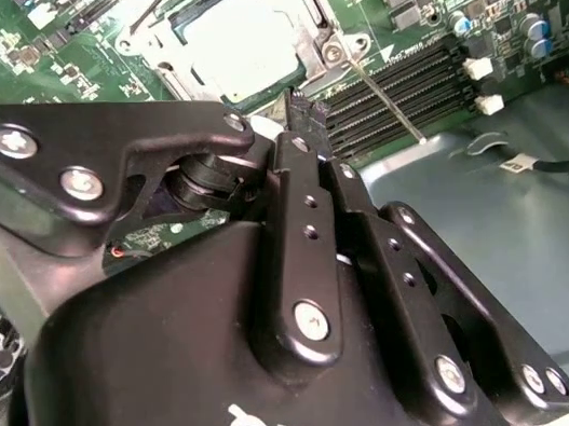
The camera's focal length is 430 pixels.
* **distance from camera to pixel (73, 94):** 211mm
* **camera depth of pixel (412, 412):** 73mm
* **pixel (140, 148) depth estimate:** 90mm
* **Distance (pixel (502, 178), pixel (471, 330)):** 109mm
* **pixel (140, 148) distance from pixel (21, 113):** 23mm
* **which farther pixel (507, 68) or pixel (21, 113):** Pixel (507, 68)
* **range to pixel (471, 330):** 106mm
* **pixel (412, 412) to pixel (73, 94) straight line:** 211mm
